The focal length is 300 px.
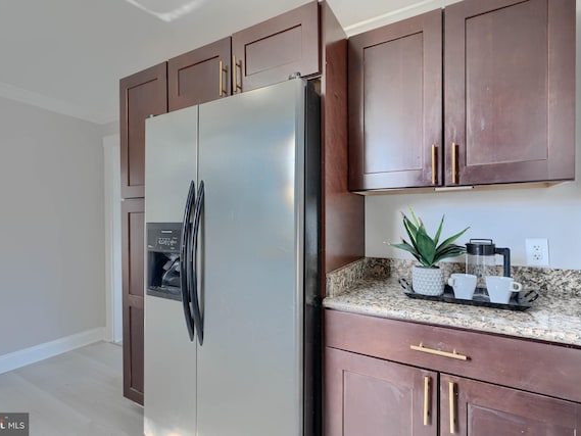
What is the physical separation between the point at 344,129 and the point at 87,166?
114 inches

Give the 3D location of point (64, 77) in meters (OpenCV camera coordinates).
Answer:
(-1.83, -1.14, 2.37)

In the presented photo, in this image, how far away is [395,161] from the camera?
1396 millimetres

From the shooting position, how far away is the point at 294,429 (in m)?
1.11

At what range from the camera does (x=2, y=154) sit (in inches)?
97.5

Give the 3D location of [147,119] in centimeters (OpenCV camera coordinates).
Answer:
(-75, -51, 154)

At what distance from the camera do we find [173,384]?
1.42m

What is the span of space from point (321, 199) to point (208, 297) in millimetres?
655

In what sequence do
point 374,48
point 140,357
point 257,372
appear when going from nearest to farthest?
point 257,372, point 374,48, point 140,357

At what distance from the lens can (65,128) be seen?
2.91 m

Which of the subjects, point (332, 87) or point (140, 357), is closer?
point (332, 87)

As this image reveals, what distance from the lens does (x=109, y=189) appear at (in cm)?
320

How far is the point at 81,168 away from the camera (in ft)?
9.96

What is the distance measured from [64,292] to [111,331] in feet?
2.06

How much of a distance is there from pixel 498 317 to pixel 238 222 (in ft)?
3.30

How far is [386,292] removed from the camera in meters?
1.40

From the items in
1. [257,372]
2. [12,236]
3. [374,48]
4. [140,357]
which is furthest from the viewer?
[12,236]

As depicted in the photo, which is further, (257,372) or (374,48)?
(374,48)

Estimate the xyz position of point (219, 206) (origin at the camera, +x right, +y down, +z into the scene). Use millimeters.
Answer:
(-312, -49, 1286)

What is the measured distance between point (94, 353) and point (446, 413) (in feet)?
10.3

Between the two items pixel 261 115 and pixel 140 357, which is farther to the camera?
pixel 140 357

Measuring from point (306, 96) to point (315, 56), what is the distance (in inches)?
9.1

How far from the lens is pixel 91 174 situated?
10.3 ft
